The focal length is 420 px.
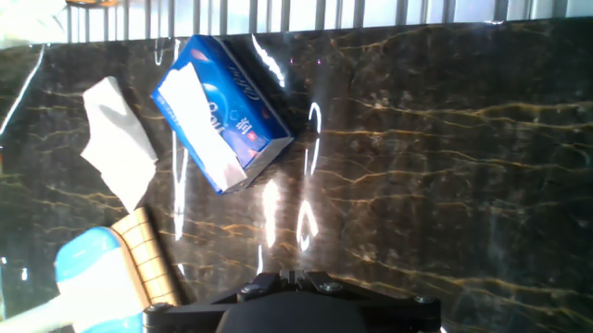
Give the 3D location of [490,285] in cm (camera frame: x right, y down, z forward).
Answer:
(16.0, 10.3, 35.2)

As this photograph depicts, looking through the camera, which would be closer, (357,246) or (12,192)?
(357,246)

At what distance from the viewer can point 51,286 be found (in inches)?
26.46

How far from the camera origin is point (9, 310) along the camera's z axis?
74.1cm

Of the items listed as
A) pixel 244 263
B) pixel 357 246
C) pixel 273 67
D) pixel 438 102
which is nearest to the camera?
pixel 438 102

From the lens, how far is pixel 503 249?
34.4 cm

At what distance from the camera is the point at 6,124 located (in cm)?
68.9

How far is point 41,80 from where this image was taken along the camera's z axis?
2.077 ft

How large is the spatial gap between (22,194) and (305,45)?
1.829 feet

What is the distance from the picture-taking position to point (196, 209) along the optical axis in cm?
50.5

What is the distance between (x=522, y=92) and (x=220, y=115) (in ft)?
0.871

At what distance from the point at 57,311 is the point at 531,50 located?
62.6 centimetres

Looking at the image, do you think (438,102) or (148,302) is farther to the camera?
(148,302)

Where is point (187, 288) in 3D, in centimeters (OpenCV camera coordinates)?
(-14.0, 15.7, 52.5)

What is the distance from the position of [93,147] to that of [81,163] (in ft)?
0.150

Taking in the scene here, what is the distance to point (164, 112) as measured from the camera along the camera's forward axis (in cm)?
45.6

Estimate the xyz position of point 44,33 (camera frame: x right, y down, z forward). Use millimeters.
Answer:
(-376, -190, 621)

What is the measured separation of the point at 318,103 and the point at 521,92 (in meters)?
0.176

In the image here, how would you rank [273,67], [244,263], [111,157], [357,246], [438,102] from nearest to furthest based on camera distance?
[438,102] → [357,246] → [273,67] → [244,263] → [111,157]

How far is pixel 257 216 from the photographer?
0.463 meters

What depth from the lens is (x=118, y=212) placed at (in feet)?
1.888

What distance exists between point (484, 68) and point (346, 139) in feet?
0.435
